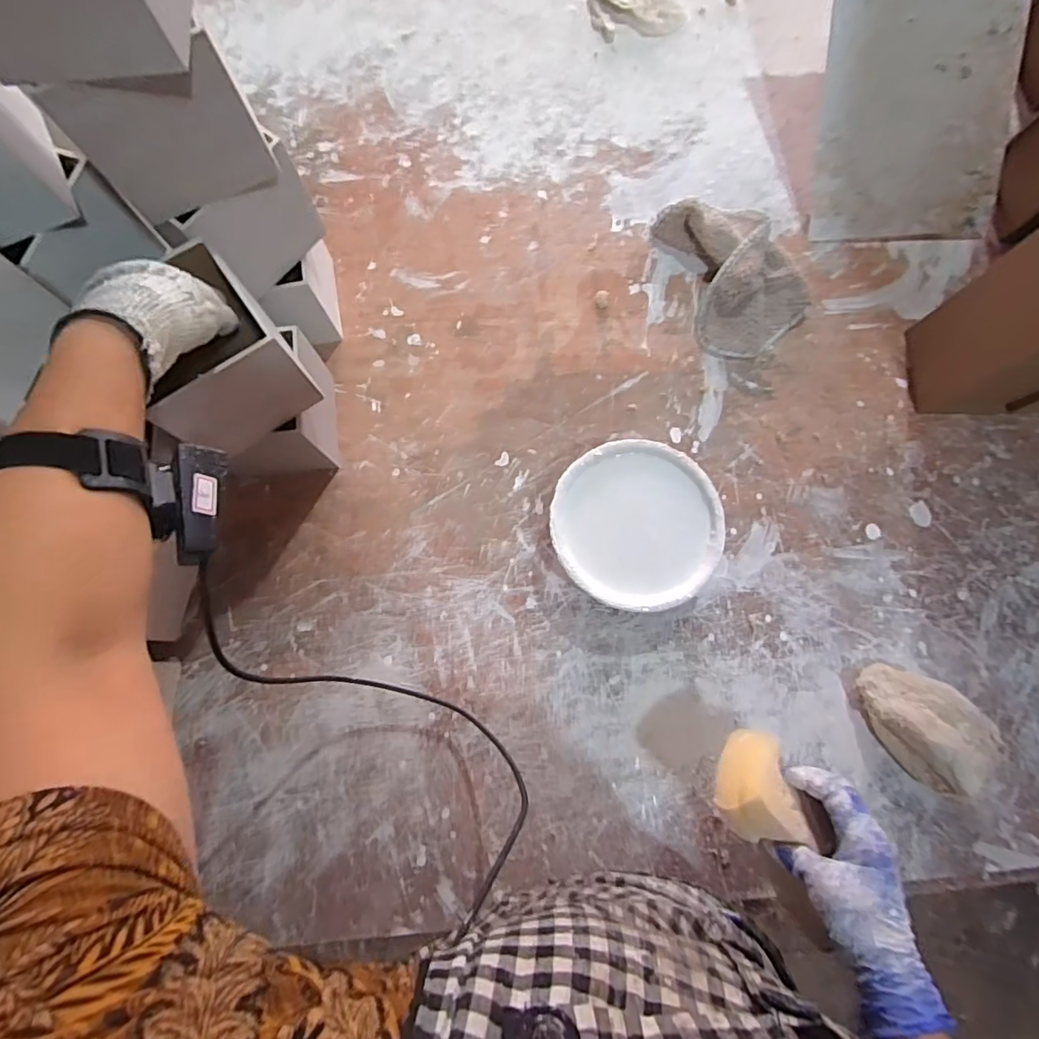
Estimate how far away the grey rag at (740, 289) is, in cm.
65.8
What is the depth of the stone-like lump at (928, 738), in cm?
53.2
